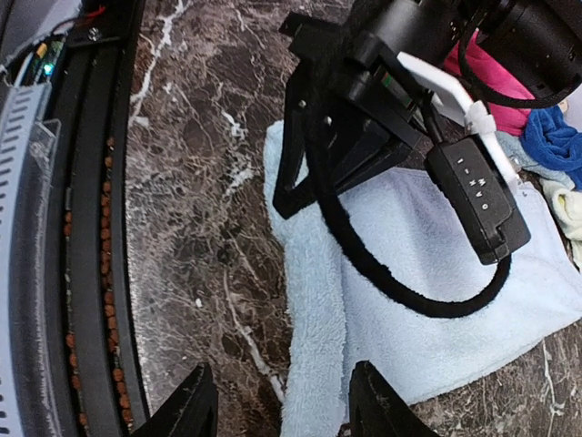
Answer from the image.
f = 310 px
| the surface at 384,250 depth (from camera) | 19.7 centimetres |
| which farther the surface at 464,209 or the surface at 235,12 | the surface at 235,12 |
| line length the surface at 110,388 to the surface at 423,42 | 24.6 centimetres |
